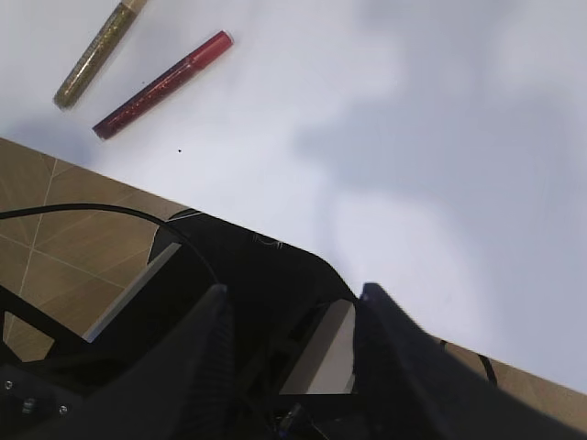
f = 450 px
Operator: Relative to my gripper, is the red pen at <196, 61> on the left or the right?
Robot: left
Operator: how about the red pen at <196, 61>, up or down from the gripper axis in the gripper cam?
Robot: up
Operator: Please estimate how far the red pen at <196, 61> lies ahead of the gripper tips along its pointing axis. Give it in inches.
Robot: around 10.0 inches
